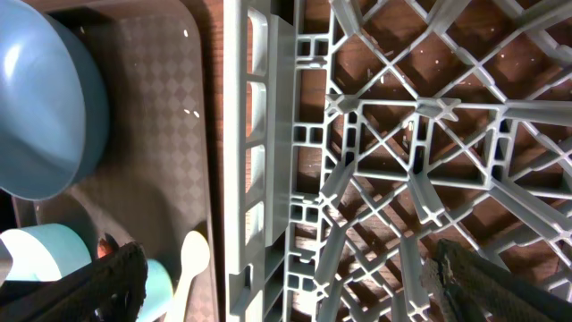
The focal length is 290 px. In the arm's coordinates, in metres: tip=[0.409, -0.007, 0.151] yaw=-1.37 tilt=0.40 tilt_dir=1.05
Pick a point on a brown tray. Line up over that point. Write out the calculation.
Brown tray: pixel (141, 201)
Going straight down, the gripper lands at: (330, 190)
Error right in the picture ≈ -0.221 m
Error up in the picture ≈ -0.051 m
Picture right, in the arm's axes = (cos(yaw), sin(yaw)) = (cos(-1.37), sin(-1.37)) = (0.199, -0.980)
Picture up, in the arm's axes = (-sin(yaw), cos(yaw)) = (0.980, 0.199)
Move = error right · picture right + error up · picture up = -0.221 · (0.199, -0.980) + (-0.051) · (0.980, 0.199) = (-0.094, 0.206) m
Target = tip + move = (0.409, -0.007) + (-0.094, 0.206) = (0.315, 0.199) m
Distance to move = √((-0.094)² + 0.206²) = 0.226 m
Lined up to begin with (within 0.02 m)? 0.226 ≥ 0.02, so no
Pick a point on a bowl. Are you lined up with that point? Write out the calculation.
Bowl: pixel (54, 108)
Going straight down, the gripper lands at: (330, 190)
Error right in the picture ≈ -0.332 m
Error up in the picture ≈ 0.052 m
Picture right, in the arm's axes = (cos(yaw), sin(yaw)) = (cos(-1.37), sin(-1.37)) = (0.199, -0.980)
Picture up, in the arm's axes = (-sin(yaw), cos(yaw)) = (0.980, 0.199)
Move = error right · picture right + error up · picture up = -0.332 · (0.199, -0.980) + 0.052 · (0.980, 0.199) = (-0.015, 0.336) m
Target = tip + move = (0.409, -0.007) + (-0.015, 0.336) = (0.394, 0.329) m
Distance to move = √((-0.015)² + 0.336²) = 0.336 m
Lined up (within 0.02 m)? 0.336 ≥ 0.02, so no
